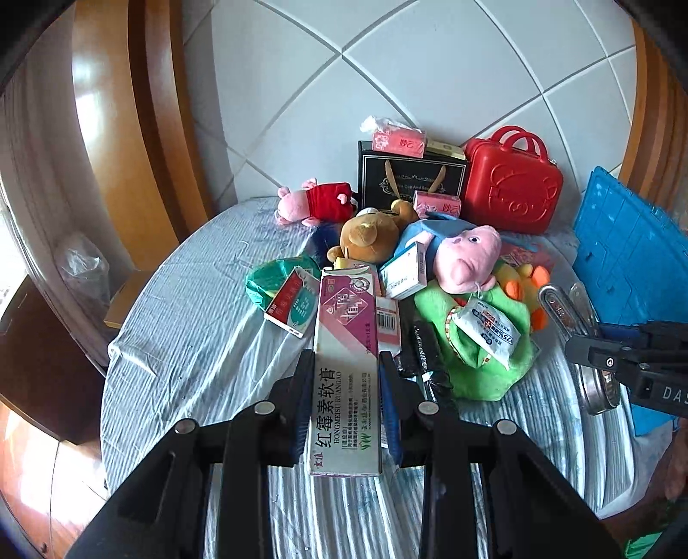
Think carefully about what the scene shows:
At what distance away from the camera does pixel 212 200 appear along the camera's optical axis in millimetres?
770

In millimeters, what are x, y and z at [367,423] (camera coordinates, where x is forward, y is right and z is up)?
(91, 9, -50)

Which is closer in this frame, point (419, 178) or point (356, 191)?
point (419, 178)

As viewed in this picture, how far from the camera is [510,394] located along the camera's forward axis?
0.33 m

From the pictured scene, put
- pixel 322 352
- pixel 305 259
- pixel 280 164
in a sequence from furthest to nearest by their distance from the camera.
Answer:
pixel 280 164 → pixel 305 259 → pixel 322 352

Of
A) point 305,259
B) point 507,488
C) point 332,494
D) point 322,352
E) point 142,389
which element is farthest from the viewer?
point 305,259

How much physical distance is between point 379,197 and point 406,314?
1.184ft

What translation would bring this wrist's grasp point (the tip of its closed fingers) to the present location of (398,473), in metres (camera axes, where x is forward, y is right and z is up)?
(0.140, 0.070, -0.197)

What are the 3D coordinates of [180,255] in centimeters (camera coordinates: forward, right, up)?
(58.8, -42.2, 9.2)

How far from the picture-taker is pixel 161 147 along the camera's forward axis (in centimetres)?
55.0

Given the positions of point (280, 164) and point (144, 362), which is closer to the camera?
point (144, 362)

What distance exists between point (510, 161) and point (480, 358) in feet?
1.60

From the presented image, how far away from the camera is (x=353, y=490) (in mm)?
258

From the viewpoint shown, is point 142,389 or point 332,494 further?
point 142,389

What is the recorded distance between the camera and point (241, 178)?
2.472 ft

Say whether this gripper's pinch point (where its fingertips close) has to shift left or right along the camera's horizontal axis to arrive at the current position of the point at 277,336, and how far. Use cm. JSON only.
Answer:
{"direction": "left", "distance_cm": 10.9}

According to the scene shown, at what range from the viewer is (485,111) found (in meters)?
0.54

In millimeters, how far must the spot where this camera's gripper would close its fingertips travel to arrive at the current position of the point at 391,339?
239

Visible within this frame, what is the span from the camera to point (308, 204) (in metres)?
0.62

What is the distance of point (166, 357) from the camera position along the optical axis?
15.12 inches

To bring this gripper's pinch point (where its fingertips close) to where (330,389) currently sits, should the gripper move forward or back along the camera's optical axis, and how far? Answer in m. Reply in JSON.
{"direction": "back", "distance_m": 0.031}

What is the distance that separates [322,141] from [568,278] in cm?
78.3

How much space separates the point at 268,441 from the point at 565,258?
2.831ft

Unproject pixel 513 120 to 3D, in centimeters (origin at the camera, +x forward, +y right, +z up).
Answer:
(53.7, 50.5, 50.5)

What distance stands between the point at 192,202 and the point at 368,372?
82.3cm

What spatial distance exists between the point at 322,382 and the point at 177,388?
0.38 metres

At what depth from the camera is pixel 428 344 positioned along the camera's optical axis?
1.181 ft
